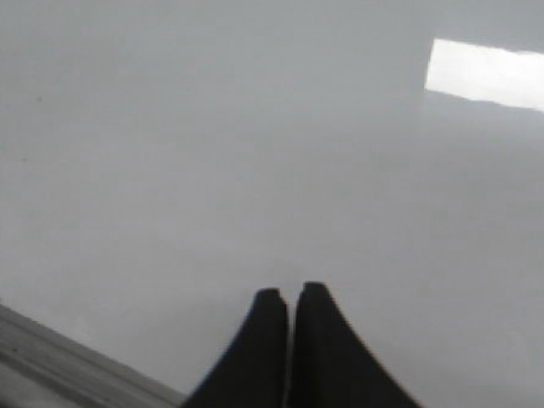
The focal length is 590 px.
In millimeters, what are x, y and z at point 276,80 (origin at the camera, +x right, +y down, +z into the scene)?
(1, -34, 159)

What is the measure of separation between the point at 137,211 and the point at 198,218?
1.7 cm

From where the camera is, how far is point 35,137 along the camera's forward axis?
173mm

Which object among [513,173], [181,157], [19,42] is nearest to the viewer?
[513,173]

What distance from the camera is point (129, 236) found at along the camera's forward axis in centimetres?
15.8

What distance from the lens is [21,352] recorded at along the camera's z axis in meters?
0.15

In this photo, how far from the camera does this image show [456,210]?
0.14 meters

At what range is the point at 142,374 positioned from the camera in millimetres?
148

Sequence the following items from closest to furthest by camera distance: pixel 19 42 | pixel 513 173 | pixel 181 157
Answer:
1. pixel 513 173
2. pixel 181 157
3. pixel 19 42

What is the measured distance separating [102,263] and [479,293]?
9.4cm

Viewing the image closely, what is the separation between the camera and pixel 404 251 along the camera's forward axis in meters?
0.14

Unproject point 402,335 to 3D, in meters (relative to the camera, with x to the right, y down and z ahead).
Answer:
(0.030, 0.030, 0.137)

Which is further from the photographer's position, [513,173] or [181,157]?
[181,157]

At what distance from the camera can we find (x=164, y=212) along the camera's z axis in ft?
0.52

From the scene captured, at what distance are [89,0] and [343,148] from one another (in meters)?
0.09

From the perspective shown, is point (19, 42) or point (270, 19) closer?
point (270, 19)

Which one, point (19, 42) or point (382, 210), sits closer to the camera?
point (382, 210)

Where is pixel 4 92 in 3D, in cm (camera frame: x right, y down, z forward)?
(-8.1, -3.4, 18.3)

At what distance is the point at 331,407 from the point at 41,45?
153 mm

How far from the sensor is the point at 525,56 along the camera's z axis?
0.470 feet

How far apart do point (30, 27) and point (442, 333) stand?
151 millimetres

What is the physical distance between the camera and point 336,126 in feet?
0.50

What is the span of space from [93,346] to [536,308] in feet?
0.34
